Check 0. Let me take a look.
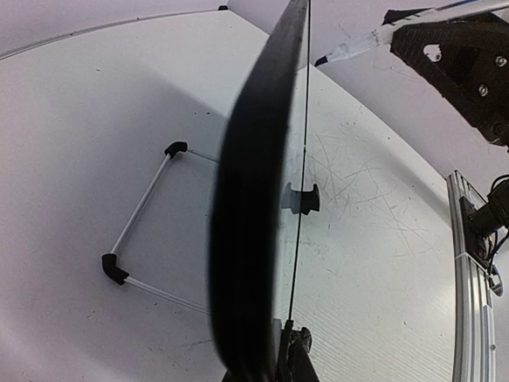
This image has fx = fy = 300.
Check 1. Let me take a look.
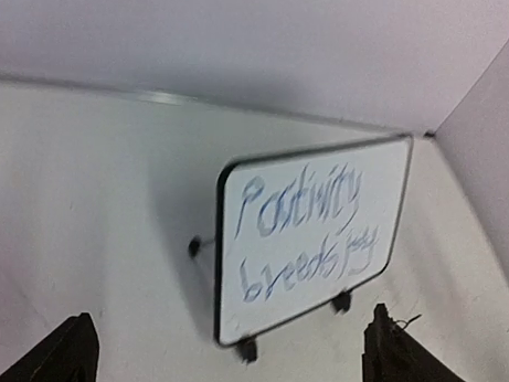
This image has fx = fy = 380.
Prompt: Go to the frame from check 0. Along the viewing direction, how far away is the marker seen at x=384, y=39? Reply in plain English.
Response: The depth of the marker seen at x=384, y=39 is 130 mm.

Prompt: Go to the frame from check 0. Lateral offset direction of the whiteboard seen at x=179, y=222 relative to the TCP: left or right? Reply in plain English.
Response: With the gripper as reference, the whiteboard seen at x=179, y=222 sits to the left.

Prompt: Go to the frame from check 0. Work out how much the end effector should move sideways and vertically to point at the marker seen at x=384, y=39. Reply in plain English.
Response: You point straight at the marker seen at x=384, y=39 after moving 56 mm to the right and 100 mm up.

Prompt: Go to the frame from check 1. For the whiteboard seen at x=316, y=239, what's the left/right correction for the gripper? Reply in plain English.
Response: The TCP must translate sideways to align with the whiteboard seen at x=316, y=239, by 91 mm to the right.

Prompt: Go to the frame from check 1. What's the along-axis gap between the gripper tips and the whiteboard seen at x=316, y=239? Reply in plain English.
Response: The axial distance from the jaws to the whiteboard seen at x=316, y=239 is 255 mm.

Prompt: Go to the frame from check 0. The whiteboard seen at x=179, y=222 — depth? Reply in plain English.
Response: Looking through the camera, the whiteboard seen at x=179, y=222 is about 254 mm away.

